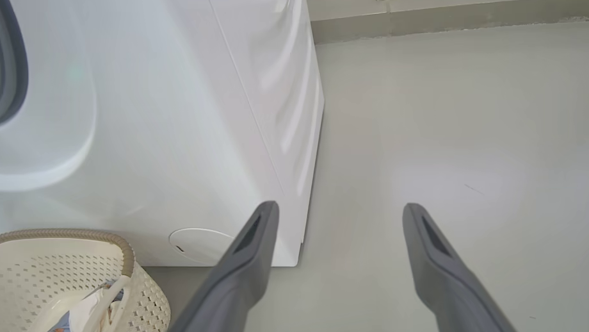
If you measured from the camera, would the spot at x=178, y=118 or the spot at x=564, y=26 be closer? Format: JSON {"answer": "spot at x=178, y=118"}
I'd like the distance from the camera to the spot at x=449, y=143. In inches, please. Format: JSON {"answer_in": 21.8}
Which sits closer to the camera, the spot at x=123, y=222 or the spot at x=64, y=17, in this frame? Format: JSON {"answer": "spot at x=64, y=17"}
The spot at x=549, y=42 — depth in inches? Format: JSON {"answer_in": 27.9}
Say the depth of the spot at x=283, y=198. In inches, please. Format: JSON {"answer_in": 15.0}
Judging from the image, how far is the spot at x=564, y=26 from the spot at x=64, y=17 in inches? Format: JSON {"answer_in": 41.6}
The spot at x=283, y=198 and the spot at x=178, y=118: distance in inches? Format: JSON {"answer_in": 6.4}
